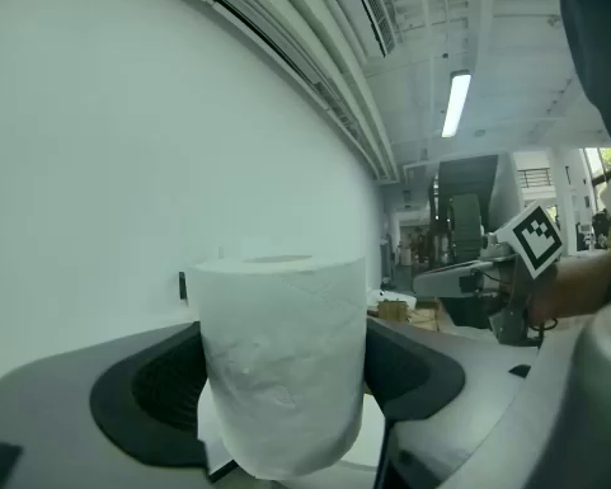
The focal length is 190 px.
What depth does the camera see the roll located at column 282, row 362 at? 8 cm
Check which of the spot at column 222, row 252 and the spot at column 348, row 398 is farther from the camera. the spot at column 222, row 252
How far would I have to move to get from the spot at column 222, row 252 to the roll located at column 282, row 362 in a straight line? 78 cm
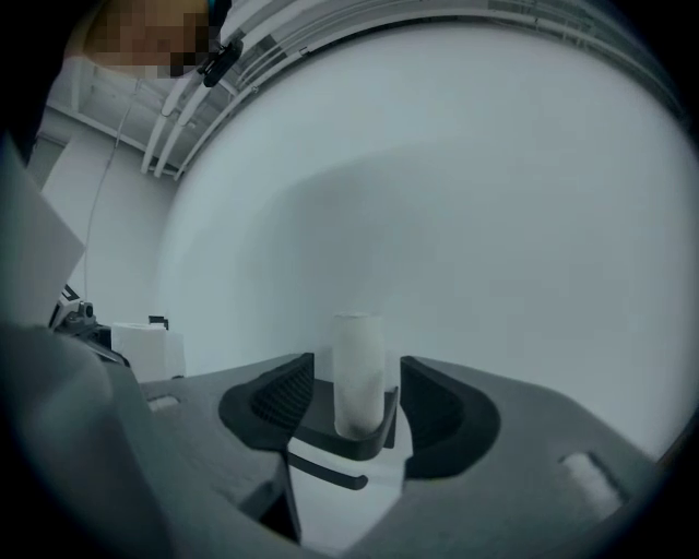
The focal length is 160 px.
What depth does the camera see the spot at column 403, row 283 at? 17 cm
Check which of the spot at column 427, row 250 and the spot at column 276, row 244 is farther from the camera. the spot at column 276, row 244
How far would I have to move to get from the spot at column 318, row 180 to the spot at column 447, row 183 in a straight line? 19 cm
